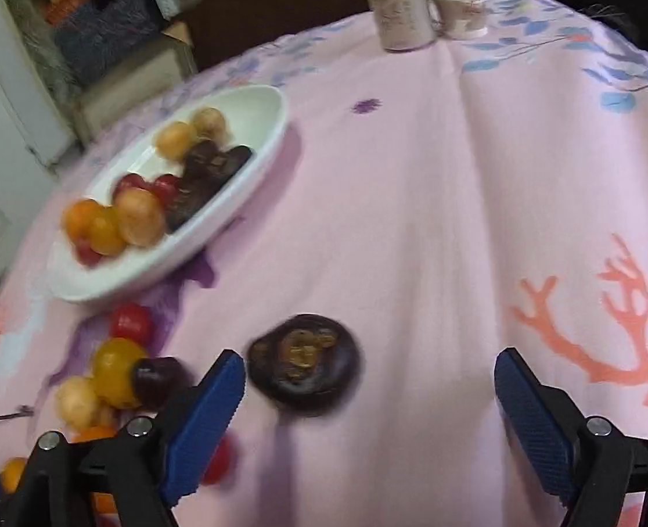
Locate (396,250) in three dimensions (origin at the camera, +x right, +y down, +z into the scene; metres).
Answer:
(0.036, -0.007, 0.174)

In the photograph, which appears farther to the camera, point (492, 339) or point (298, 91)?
point (298, 91)

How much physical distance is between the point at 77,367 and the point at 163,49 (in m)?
1.198

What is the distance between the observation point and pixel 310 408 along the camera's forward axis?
0.442 ft

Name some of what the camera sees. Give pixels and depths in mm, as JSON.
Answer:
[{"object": "drink can", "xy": [401, 12], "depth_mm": 304}, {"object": "loose fruits", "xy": [117, 372], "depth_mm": 157}, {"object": "plate", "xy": [231, 200], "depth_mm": 204}, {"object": "dark mangosteen", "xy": [303, 370], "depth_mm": 134}, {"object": "paper cup", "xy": [459, 0], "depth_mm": 284}]

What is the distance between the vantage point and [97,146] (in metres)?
0.584

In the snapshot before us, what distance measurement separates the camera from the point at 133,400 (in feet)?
0.526

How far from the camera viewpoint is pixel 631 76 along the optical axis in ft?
0.582

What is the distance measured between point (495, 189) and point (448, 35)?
278mm

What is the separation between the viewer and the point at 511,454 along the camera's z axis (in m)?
0.097

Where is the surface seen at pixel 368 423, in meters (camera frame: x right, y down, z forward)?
(0.016, 0.061, 0.127)

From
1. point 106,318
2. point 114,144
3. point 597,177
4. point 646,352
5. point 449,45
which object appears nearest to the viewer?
point 646,352

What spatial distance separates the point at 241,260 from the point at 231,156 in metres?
0.077

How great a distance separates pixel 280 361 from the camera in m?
0.137

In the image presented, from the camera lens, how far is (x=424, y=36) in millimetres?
326

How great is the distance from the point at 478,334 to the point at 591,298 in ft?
0.167

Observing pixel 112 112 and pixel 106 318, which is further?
pixel 112 112

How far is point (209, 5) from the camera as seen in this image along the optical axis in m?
0.921
